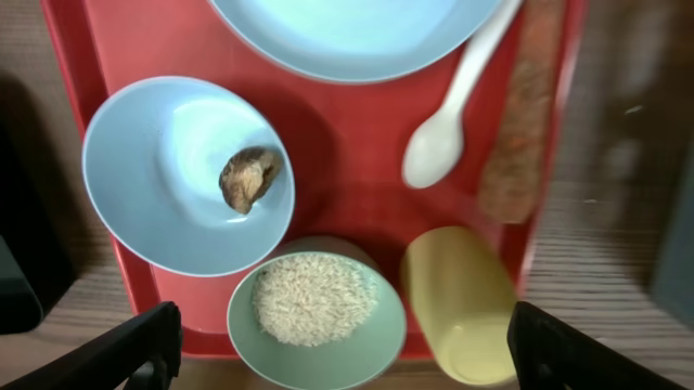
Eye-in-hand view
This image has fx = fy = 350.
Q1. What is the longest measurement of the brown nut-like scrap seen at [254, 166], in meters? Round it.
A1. 0.04 meters

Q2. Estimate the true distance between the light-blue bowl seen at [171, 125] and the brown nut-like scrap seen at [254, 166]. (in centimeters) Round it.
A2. 7 centimeters

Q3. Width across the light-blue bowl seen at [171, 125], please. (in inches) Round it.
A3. 5 inches

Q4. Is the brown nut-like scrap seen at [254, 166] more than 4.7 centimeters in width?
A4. no

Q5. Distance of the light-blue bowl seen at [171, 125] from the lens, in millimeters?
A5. 229 millimeters

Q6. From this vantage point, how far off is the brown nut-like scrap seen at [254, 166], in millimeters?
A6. 210 millimeters

